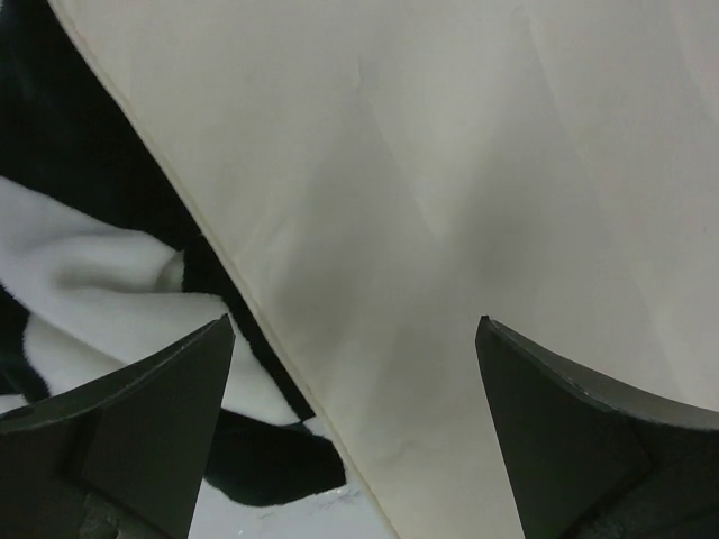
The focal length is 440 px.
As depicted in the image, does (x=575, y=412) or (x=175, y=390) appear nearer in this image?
(x=575, y=412)

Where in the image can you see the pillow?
[449, 202]

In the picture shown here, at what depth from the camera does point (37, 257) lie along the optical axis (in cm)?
19.0

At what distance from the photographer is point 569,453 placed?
3.39 inches

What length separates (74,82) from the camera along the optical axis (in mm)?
192

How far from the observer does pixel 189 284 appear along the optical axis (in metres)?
0.206

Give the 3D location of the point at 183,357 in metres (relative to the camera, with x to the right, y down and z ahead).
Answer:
(-0.044, 0.022, 0.111)

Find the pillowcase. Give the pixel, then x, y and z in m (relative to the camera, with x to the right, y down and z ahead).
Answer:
(101, 280), at (-0.114, 0.004, 0.194)

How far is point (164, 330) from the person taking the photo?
0.645ft

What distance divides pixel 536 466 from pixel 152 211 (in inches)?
7.20

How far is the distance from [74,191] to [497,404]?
0.647ft

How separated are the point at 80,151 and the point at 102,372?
11.1 cm

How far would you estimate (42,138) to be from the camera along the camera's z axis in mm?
194

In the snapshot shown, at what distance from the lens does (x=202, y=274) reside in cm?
20.5

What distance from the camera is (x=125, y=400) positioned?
8.4 centimetres

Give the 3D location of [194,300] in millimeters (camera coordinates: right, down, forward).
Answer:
(-75, 14, 201)

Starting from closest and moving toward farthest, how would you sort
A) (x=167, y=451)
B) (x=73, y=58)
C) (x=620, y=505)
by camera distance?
(x=620, y=505), (x=167, y=451), (x=73, y=58)
